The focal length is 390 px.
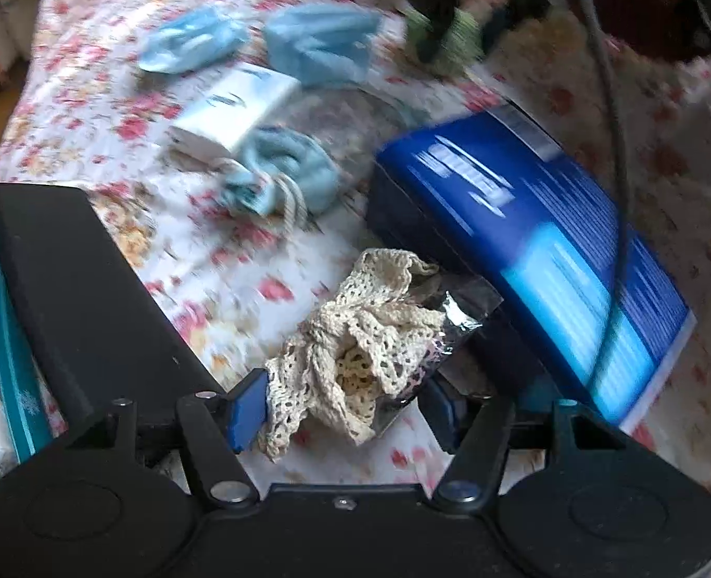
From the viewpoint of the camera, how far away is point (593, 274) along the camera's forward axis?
144mm

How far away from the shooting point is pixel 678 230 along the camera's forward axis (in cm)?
19.3

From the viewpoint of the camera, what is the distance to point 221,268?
0.650 ft

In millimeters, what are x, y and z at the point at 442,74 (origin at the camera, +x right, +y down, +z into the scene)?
(72, -175, 279)

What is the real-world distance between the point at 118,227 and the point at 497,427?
0.225 m

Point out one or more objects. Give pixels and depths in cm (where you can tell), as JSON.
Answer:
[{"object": "blue box", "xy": [542, 239], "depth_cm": 14.8}, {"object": "crumpled cream lace cloth", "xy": [359, 343]}]

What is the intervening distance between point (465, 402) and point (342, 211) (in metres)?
0.141

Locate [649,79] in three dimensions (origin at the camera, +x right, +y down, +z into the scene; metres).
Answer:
(0.204, -0.143, 0.180)

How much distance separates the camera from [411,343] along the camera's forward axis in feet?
0.405

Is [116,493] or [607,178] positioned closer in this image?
[116,493]

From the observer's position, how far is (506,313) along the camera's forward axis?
0.480ft

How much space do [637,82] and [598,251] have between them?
16.3 centimetres

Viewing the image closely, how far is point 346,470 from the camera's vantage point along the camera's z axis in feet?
0.534

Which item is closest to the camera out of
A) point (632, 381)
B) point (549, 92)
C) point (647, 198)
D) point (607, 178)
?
point (632, 381)

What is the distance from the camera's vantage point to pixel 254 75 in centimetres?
22.4

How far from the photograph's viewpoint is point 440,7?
0.182 m

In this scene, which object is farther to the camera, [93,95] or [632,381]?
[93,95]

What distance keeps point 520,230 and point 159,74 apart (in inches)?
12.03
